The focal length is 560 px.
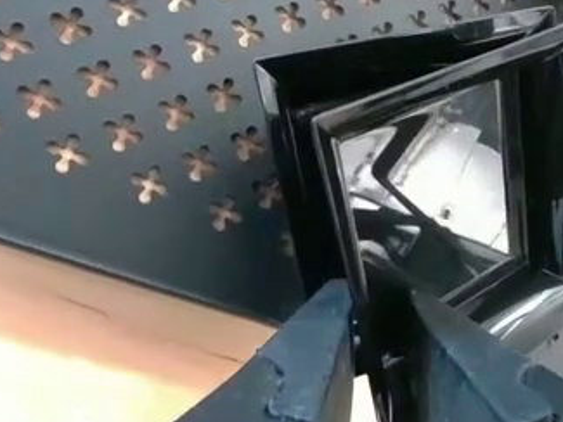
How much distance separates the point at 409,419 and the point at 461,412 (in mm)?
25

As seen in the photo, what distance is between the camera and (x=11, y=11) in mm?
108

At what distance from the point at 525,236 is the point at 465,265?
0.017 m

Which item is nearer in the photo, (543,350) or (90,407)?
(90,407)

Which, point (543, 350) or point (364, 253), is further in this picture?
point (543, 350)

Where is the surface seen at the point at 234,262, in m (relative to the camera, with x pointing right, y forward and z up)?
(-0.010, 0.119, -0.011)

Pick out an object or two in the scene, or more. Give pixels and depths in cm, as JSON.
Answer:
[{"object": "perforated tray", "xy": [26, 57], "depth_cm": 10.8}]

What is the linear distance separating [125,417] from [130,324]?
1.8cm

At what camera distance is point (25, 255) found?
10.6cm

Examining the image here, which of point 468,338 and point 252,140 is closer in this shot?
point 468,338

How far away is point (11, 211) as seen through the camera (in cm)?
10.4

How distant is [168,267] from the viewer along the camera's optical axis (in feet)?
0.372

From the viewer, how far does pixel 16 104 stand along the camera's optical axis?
4.20 inches

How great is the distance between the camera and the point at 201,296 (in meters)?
0.115

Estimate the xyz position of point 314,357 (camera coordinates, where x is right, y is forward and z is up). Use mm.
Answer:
(5, 76, -20)

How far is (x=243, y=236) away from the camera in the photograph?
120 mm

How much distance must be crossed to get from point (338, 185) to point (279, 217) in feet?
0.111

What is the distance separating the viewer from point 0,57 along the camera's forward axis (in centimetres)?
10.7
